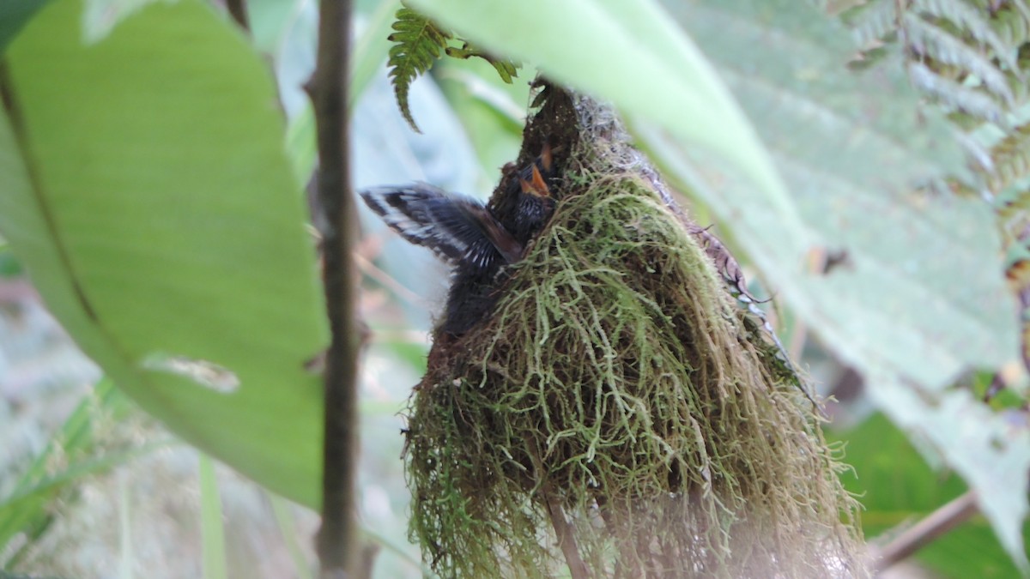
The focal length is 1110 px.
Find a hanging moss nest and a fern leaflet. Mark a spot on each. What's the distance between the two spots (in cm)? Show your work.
Hanging moss nest: pixel (619, 402), depth ~ 30.0 cm
Fern leaflet: pixel (413, 54), depth ~ 29.1 cm
Gap across the image ~ 10.7 cm
Depth gap = 30.0 - 29.1 = 0.9 cm
Straight-line distance = sqrt(gap across the image**2 + depth gap**2) = sqrt(10.7**2 + 0.9**2) = 10.7 cm
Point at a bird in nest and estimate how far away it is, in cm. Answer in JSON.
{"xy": [470, 233], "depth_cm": 32.8}
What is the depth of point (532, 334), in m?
0.313
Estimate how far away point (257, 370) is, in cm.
27.9
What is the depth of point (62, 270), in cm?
28.7
